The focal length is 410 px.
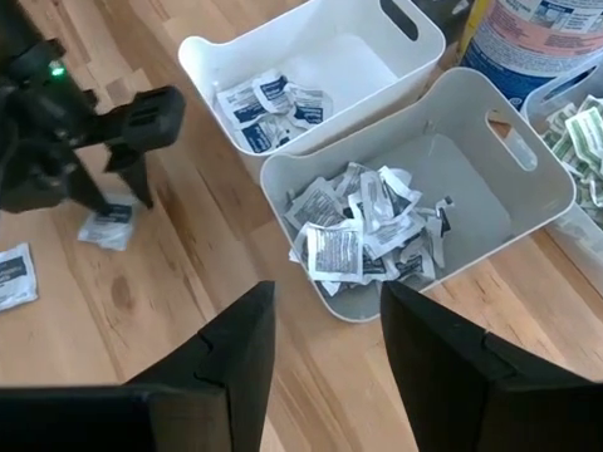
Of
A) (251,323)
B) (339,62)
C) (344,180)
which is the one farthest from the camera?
(339,62)

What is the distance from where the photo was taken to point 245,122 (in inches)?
15.50

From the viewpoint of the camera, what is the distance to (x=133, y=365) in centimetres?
32.9

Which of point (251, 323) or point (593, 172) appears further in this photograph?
point (593, 172)

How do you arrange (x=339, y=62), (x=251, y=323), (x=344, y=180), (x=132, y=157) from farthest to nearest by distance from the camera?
(x=339, y=62)
(x=344, y=180)
(x=132, y=157)
(x=251, y=323)

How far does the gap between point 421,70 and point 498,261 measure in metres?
0.171

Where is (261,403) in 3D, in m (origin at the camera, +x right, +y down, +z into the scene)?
(-0.008, 0.037, 0.084)

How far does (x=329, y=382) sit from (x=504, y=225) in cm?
19.9

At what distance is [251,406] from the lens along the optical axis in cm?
7.4

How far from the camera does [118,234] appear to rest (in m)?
0.365

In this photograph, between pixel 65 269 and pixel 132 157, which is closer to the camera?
pixel 132 157

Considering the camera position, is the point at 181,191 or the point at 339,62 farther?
the point at 339,62

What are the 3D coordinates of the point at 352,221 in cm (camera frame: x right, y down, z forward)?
(4.0, -0.4, 32.5)

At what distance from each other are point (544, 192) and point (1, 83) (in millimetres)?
357

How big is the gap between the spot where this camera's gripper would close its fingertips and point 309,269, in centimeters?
18.6

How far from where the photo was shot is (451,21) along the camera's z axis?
16.81 inches

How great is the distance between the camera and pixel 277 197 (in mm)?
334

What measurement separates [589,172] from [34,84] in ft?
1.355

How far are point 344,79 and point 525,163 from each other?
189 mm

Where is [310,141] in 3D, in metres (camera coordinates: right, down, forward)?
(0.007, -0.065, 0.313)

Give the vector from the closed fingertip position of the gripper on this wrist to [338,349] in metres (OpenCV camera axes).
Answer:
(0.021, 0.081, 0.218)

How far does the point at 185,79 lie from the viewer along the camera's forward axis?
426mm

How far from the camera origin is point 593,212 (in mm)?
324

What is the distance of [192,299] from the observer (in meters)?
0.346

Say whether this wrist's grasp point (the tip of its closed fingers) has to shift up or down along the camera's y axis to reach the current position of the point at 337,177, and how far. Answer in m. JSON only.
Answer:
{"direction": "up", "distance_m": 0.062}

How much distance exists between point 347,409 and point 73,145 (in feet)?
0.932

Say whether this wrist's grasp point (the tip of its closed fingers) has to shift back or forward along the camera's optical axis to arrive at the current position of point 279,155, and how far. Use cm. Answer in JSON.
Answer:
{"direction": "forward", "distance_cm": 19.2}
